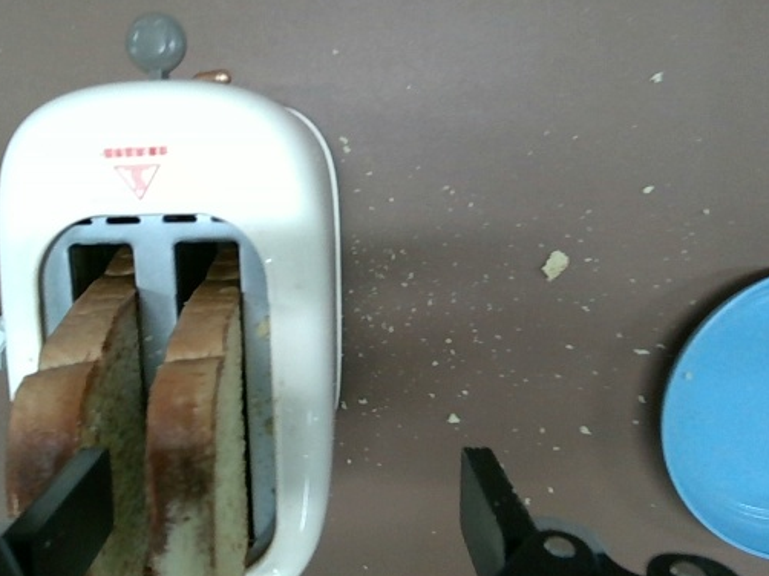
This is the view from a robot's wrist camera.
toward the bread slice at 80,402, the camera-relative depth direction for the blue plate at 737,402: closer
With respect to the bread slice, the blue plate at 737,402 is positioned to the right in the frame.
